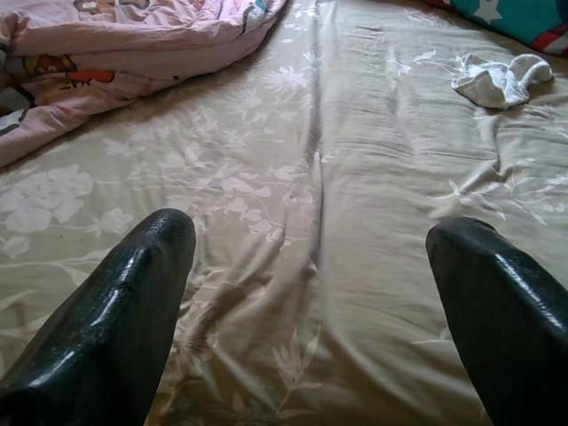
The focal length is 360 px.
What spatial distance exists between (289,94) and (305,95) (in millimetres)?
29

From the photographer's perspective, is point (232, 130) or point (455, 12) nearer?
point (232, 130)

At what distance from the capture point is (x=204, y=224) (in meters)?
0.456

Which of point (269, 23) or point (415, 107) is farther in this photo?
point (269, 23)

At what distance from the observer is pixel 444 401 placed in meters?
0.348

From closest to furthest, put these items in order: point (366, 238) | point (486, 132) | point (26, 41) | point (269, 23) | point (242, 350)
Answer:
point (242, 350)
point (366, 238)
point (26, 41)
point (486, 132)
point (269, 23)

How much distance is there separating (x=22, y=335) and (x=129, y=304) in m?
0.404

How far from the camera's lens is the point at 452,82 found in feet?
2.317

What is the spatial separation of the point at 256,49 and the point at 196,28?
168mm

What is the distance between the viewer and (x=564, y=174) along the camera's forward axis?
1.787 feet

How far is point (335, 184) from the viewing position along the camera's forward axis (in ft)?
1.683

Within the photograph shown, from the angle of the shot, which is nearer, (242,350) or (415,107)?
(242,350)

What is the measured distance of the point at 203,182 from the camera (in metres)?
0.507

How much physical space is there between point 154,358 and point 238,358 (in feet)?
1.000

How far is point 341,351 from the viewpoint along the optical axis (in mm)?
361

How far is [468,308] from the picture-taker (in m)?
0.081

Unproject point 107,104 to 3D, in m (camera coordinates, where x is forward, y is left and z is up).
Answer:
(0.583, 0.287, 0.177)

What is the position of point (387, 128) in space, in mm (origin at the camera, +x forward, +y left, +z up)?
(608, -177, 144)

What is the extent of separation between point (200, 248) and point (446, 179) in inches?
14.44

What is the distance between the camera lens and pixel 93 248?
42.7cm

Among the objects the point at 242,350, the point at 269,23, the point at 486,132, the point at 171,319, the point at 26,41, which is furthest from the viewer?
the point at 269,23

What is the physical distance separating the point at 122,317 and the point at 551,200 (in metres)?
0.608

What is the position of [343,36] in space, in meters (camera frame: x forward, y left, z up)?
(0.815, -0.139, 0.403)
